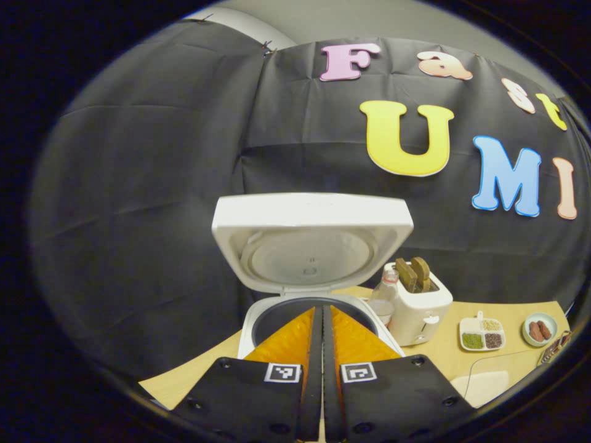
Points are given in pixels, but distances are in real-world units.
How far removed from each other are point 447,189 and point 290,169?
62.4 centimetres

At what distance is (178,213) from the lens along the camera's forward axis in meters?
0.635

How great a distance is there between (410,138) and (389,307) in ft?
2.099

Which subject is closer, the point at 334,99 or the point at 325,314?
the point at 325,314

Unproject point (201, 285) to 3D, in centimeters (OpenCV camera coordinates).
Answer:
(-40.2, 29.3, 71.3)

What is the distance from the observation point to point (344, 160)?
2.284 ft

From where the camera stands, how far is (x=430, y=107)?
0.491 meters

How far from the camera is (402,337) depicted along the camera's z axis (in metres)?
0.335

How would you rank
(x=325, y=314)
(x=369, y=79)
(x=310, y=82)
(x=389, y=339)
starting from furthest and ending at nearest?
(x=310, y=82), (x=369, y=79), (x=389, y=339), (x=325, y=314)

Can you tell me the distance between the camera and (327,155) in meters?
0.724

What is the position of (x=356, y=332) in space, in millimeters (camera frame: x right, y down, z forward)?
(37, 82, 104)

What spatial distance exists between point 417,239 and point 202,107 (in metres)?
1.048

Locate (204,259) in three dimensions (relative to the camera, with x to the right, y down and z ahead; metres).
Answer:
(-0.381, 0.175, 0.735)

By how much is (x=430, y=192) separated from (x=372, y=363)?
27.50 inches

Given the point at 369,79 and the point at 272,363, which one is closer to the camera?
the point at 272,363

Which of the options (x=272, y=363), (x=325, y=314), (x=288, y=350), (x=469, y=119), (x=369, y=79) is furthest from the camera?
(x=369, y=79)

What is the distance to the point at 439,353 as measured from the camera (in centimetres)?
27.7

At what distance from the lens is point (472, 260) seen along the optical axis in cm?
50.5

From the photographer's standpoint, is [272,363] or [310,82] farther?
[310,82]

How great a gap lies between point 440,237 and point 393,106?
599mm

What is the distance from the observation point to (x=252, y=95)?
0.842 metres

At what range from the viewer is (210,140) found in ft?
2.337

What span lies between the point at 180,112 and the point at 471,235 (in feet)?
4.020
